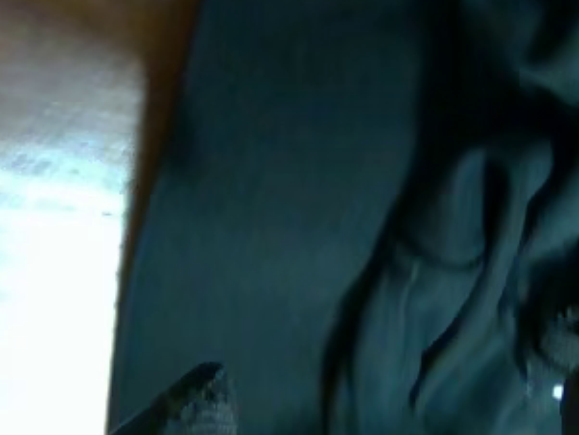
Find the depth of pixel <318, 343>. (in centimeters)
Its depth is about 16.4 cm.
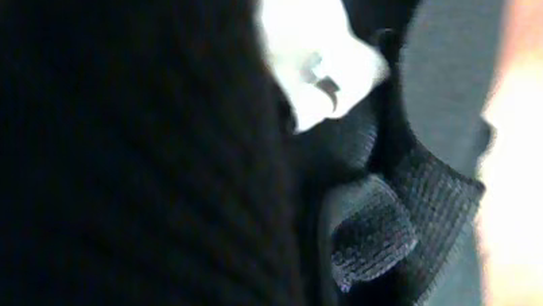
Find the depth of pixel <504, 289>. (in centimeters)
Its depth is about 28.7 cm.
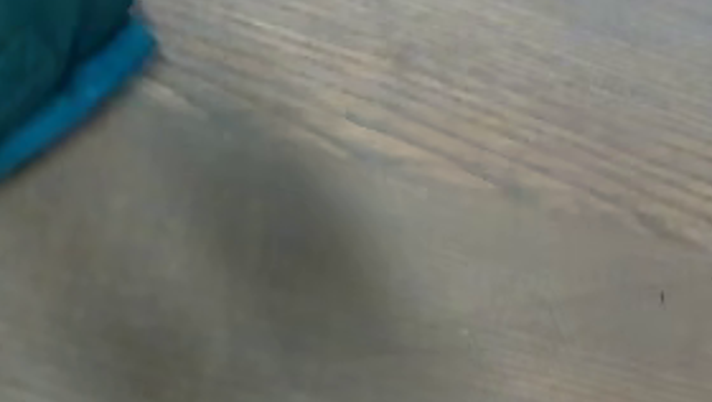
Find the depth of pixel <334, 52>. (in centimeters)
Its depth is about 46.2 cm.
